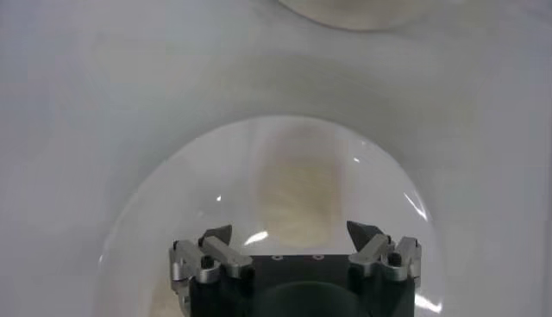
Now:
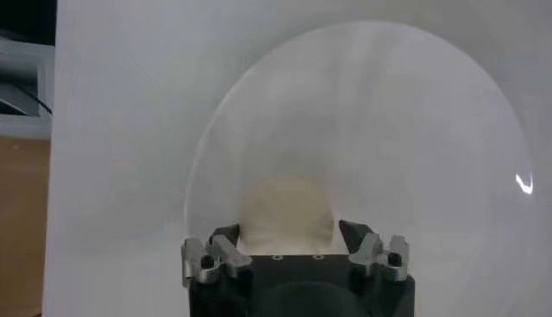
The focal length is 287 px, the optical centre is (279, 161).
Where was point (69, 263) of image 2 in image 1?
out of view
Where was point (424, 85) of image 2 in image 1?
[340, 169]
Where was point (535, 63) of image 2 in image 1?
[446, 144]
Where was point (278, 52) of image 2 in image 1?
[194, 144]
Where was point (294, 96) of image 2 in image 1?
[212, 181]
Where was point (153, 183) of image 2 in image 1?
[69, 266]
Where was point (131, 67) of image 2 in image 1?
[53, 152]
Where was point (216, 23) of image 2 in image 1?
[141, 110]
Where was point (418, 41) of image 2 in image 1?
[330, 132]
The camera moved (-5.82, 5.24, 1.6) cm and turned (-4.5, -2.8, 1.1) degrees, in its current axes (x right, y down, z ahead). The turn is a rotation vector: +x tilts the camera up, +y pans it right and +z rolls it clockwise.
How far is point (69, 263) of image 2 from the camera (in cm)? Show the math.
Match in image 1: out of view, so can't triangulate
Depth by eye ≈ 22.4 cm
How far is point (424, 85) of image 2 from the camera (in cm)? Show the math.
Match in image 1: (340, 169)
Lens distortion: small
Without the rotation = (340, 169) rotated by (4.5, 2.8, -1.1) degrees = (355, 145)
Disparity in x = 355 - 424 = -69 px
Pixels from centre = 355 - 279 = 76 px
Depth = (focal length × move right - pixels from centre × move ahead) / disparity = (287 × (-5.82) - 76 × 1.6) / (-69) = (-1670.34 - 121.6) / (-69) = -1791.94 / (-69) = 26.0 cm
